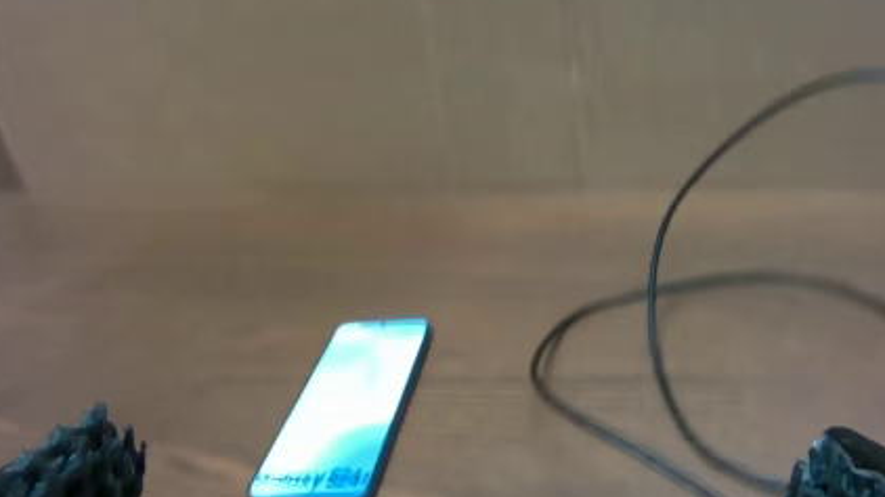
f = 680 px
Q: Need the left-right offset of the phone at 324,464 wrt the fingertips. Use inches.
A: left: 3.6 in
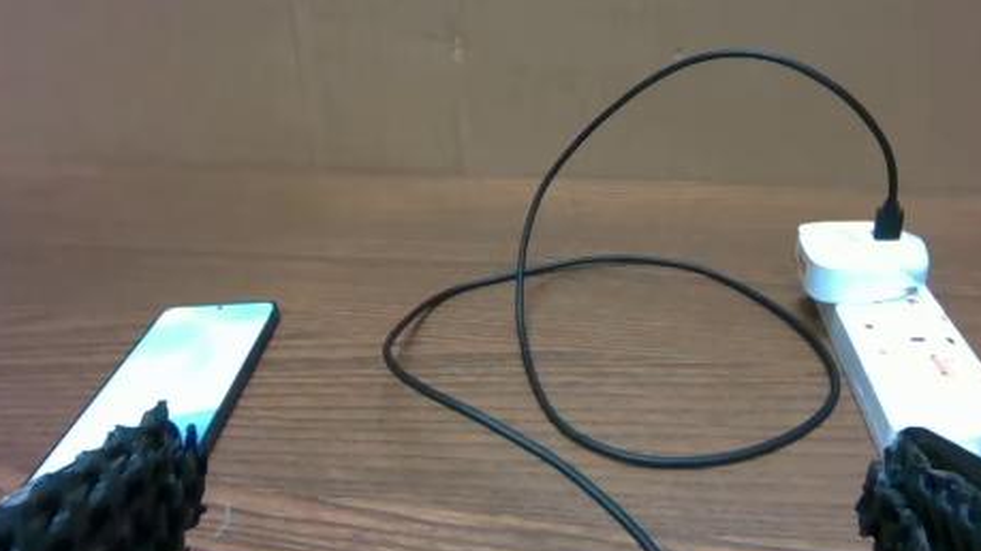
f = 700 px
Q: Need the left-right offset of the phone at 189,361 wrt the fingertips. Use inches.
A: left: 8.2 in
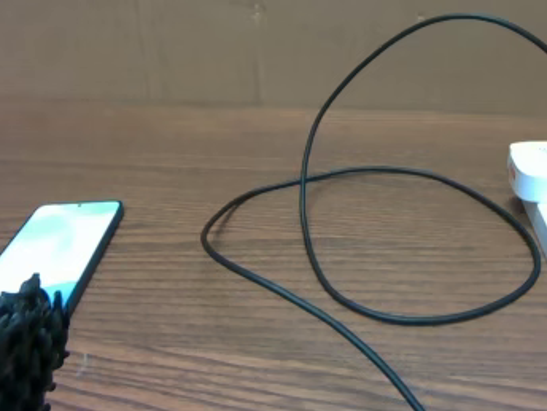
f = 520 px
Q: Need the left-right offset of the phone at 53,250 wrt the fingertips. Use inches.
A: left: 8.2 in
